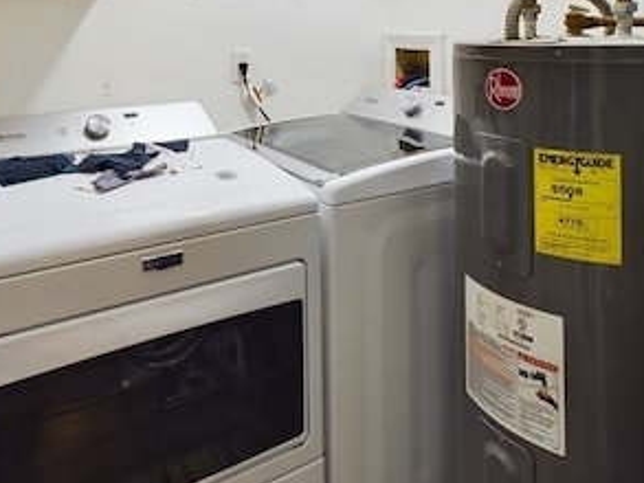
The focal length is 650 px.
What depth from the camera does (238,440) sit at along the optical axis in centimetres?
133

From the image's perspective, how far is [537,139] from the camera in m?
1.13

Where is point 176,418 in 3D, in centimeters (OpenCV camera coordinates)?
(-27, 32, 126)

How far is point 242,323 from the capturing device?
1292mm

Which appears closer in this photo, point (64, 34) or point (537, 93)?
point (537, 93)

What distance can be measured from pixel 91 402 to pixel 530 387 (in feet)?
2.58

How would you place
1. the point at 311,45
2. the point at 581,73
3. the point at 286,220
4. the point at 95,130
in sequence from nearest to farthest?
1. the point at 581,73
2. the point at 286,220
3. the point at 95,130
4. the point at 311,45

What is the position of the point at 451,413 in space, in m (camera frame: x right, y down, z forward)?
(0.31, 0.40, 1.67)

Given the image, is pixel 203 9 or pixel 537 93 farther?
pixel 203 9

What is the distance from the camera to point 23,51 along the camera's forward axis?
1.74 metres

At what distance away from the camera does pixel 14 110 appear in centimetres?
175

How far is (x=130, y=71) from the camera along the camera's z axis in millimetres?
1896

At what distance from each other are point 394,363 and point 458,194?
433 mm

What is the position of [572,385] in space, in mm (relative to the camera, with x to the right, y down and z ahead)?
(434, 241, 1204)

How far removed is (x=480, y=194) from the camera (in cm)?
125

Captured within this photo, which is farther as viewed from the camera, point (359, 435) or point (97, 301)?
point (359, 435)

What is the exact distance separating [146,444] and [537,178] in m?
0.85

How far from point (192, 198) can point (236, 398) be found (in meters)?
0.40

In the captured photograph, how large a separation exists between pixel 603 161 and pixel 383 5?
4.80 feet

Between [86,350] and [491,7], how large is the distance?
151 centimetres

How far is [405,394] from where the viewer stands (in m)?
1.56

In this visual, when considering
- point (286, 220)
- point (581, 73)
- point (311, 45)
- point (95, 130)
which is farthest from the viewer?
point (311, 45)

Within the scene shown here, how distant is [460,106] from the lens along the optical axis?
50.2 inches
